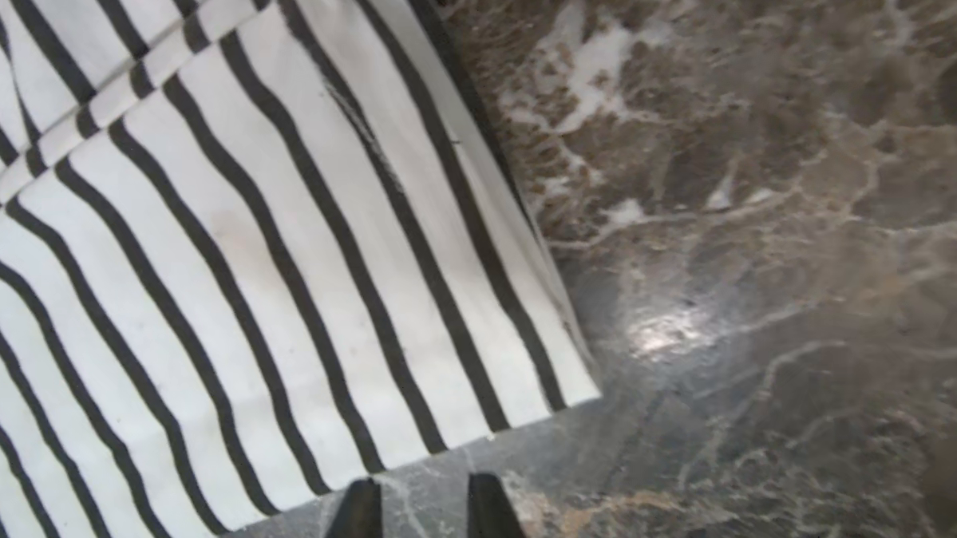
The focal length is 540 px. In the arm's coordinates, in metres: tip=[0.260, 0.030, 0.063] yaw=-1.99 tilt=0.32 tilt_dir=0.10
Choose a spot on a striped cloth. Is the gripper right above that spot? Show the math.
Striped cloth: pixel (102, 259)
Where the gripper would land: (451, 355)
Offset right in the picture ≈ -0.102 m
Offset up in the picture ≈ 0.022 m
Picture right, in the arm's axes = (cos(yaw), sin(yaw)) = (cos(-1.99), sin(-1.99)) = (-0.407, -0.913)
Picture up, in the arm's axes = (-sin(yaw), cos(yaw)) = (0.913, -0.407)
Move = offset right · picture right + offset up · picture up = -0.102 · (-0.407, -0.913) + 0.022 · (0.913, -0.407) = (0.062, 0.084) m
Target = tip + move = (0.260, 0.030) + (0.062, 0.084) = (0.322, 0.114) m
Length of the move = √(0.062² + 0.084²) = 0.104 m
Lined up (within 0.02 m)? 0.104 ≥ 0.02, so no
